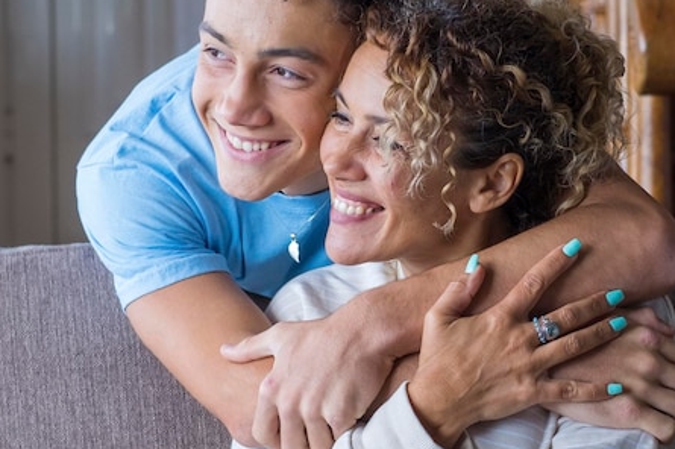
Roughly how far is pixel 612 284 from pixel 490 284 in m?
0.13

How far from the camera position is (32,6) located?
5234mm

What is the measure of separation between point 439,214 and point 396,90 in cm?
15

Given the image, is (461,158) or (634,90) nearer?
(461,158)

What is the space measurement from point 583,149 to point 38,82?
4145 mm

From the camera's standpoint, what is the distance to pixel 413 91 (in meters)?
1.33

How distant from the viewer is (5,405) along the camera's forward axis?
5.59ft

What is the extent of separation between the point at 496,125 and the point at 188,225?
1.47 ft

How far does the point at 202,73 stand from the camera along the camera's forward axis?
5.17ft

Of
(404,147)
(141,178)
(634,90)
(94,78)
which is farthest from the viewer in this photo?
(94,78)

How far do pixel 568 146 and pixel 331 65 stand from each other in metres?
0.29

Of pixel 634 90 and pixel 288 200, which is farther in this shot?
pixel 634 90

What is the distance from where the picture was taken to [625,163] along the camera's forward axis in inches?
118

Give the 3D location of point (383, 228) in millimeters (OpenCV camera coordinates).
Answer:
(48, 4, 1390)

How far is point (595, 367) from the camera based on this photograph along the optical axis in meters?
1.35

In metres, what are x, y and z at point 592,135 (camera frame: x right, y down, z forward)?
(0.28, -0.10, 1.43)

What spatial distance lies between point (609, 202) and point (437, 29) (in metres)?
0.28

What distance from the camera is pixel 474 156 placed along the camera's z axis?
1.38 meters

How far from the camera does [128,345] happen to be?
5.67 ft

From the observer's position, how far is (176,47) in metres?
5.26

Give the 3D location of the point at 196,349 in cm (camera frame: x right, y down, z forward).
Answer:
(-16, 14, 150)

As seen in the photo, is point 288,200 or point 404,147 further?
point 288,200

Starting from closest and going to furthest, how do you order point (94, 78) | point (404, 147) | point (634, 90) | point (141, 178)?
1. point (404, 147)
2. point (141, 178)
3. point (634, 90)
4. point (94, 78)
